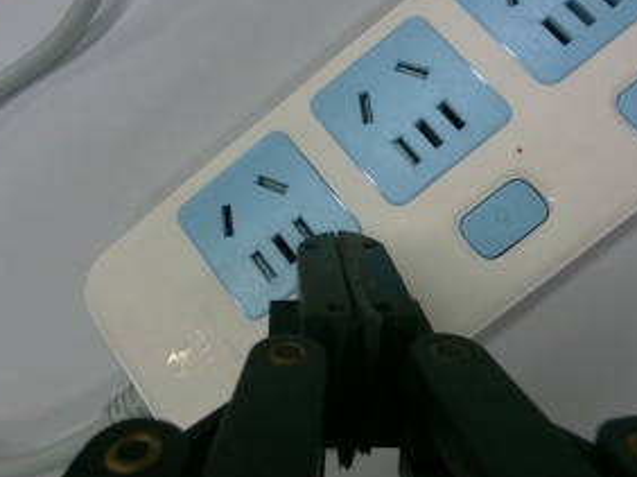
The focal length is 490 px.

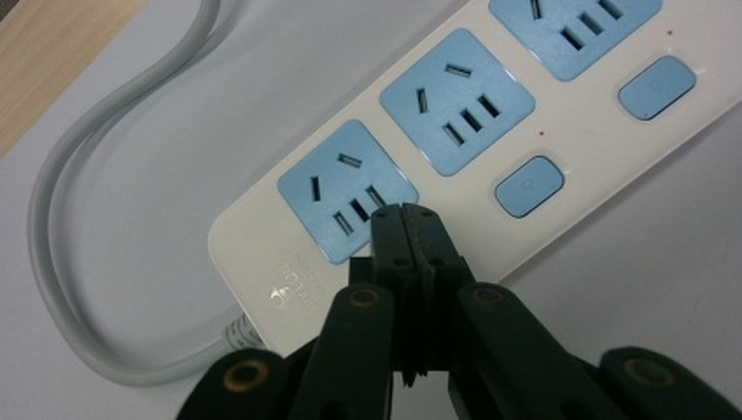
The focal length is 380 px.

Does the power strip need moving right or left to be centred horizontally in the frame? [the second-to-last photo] Left.
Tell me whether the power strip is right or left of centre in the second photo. Right.
